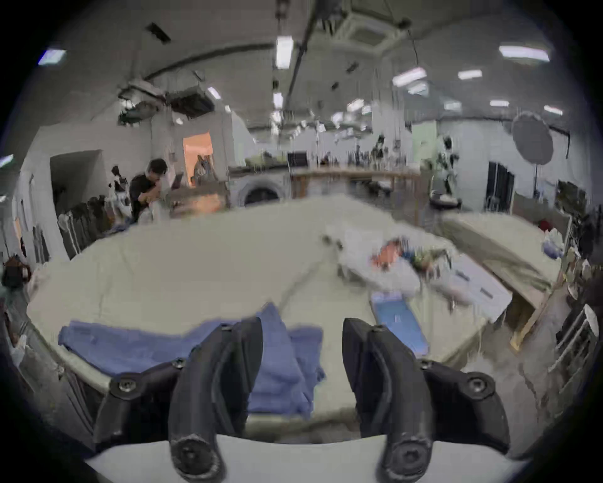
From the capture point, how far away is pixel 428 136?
3.362 m

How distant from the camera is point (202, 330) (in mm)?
281

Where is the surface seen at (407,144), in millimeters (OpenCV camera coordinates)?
(4039, -3676, 5359)

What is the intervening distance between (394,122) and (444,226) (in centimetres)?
615.7

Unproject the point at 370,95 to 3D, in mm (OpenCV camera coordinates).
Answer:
(2699, -5716, 5105)

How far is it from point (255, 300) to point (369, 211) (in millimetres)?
793

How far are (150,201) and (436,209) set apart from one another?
468.2 cm

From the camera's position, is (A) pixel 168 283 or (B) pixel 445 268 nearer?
(B) pixel 445 268

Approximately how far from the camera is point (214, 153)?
545.0 centimetres

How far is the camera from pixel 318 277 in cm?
43.1

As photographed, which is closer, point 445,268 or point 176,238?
point 445,268

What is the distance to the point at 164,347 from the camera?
0.753 feet

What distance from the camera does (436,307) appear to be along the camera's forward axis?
0.946 feet

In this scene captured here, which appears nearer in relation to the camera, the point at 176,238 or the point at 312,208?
the point at 176,238

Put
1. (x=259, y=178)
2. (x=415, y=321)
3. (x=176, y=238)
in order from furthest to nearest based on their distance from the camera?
(x=259, y=178)
(x=176, y=238)
(x=415, y=321)

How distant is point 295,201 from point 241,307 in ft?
3.091

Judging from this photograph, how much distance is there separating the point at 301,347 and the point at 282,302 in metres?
0.123

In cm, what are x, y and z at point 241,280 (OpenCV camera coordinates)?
(-15.7, 10.0, 44.2)

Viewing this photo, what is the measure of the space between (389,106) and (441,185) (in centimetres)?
413.7

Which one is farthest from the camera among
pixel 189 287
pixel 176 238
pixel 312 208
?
pixel 312 208

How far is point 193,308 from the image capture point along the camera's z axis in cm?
34.6

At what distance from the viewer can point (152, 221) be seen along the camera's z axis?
152.1 cm

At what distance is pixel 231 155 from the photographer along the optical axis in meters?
5.606
